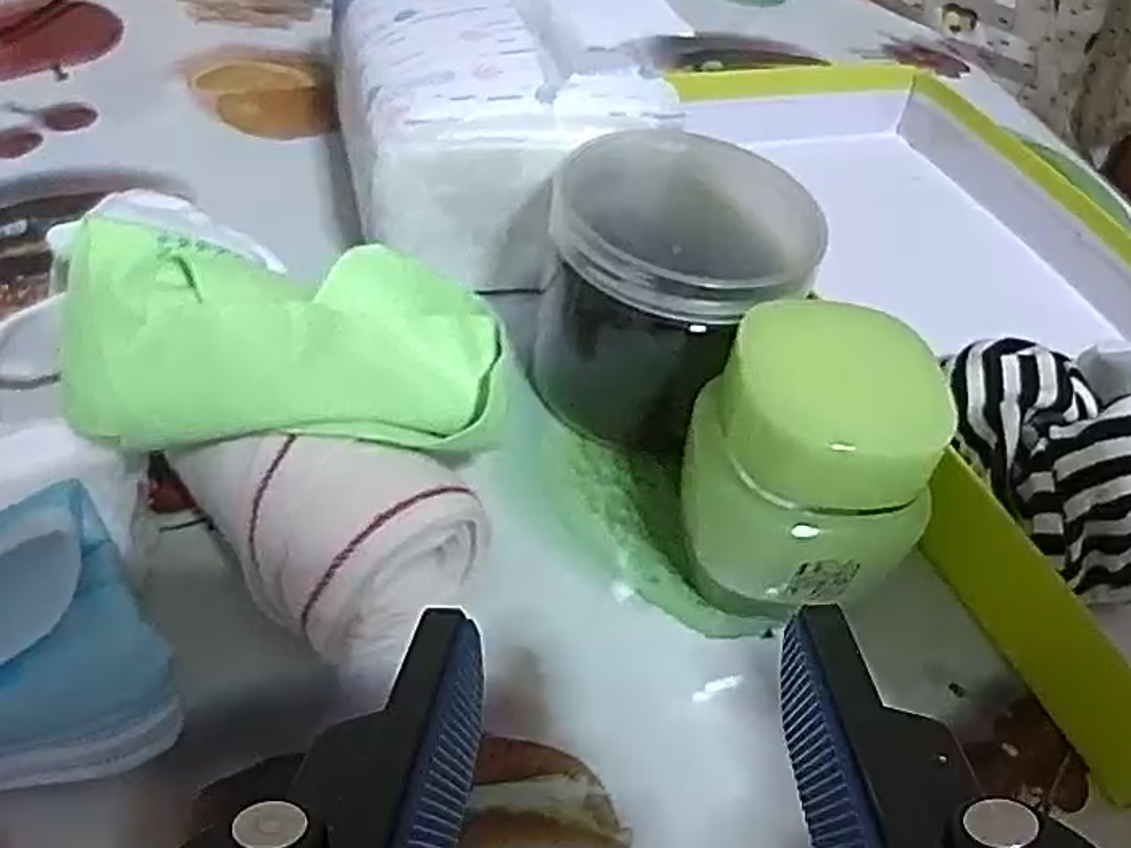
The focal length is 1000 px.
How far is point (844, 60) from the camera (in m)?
0.48
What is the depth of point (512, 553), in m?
0.23
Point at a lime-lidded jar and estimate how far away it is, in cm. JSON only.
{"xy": [812, 458], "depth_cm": 19.3}
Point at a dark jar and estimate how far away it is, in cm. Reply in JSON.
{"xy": [670, 284], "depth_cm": 22.3}
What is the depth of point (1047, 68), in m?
0.95
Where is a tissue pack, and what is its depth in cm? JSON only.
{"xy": [467, 91], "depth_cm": 25.4}
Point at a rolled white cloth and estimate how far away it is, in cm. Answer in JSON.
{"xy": [370, 555], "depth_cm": 17.7}
